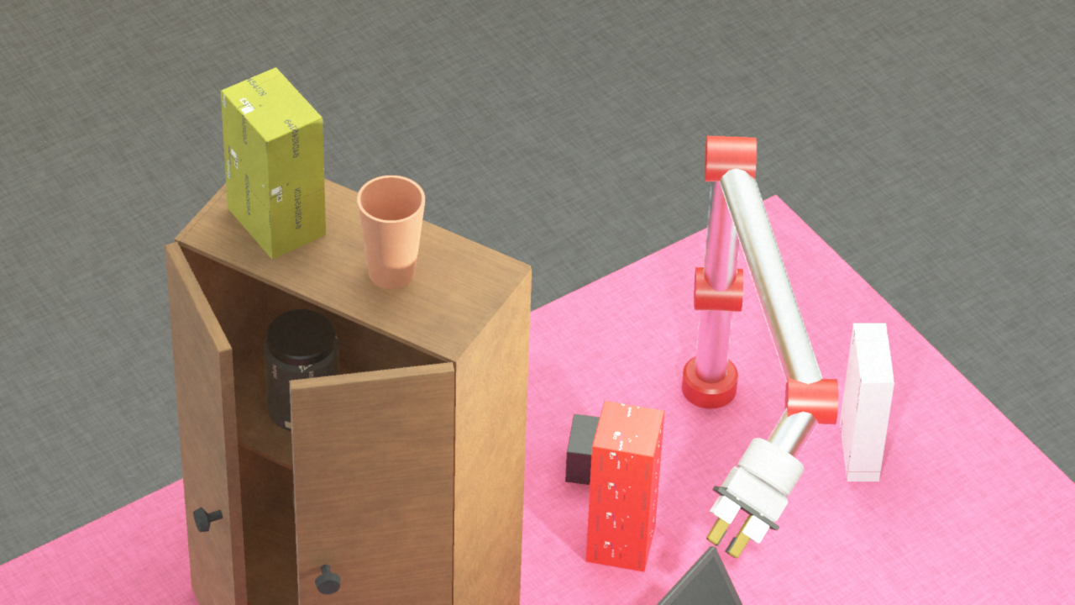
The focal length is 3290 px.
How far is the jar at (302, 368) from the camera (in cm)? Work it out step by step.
Real size ≈ 8.0 cm
Opposite edges: (265, 371), (338, 367)
Apparent size = √((338 − 265)² + (371 − 367)²) = 73 px
Distance = focal length × real size / apparent size = 3290 × 8.0 / 73 = 360.5 cm
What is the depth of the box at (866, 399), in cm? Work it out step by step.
Real size ≈ 20.2 cm
Opposite edges: (856, 481), (877, 324)
Apparent size = √((877 − 856)² + (481 − 324)²) = 158 px
Distance = focal length × real size / apparent size = 3290 × 20.2 / 158 = 420.6 cm
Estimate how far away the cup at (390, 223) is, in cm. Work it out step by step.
Real size ≈ 11.8 cm
Opposite edges: (390, 176), (390, 288)
Apparent size = 288 − 176 = 112 px
Distance = focal length × real size / apparent size = 3290 × 11.8 / 112 = 346.6 cm
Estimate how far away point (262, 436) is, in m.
3.646
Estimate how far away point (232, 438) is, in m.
3.447
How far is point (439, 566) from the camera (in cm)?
355.7
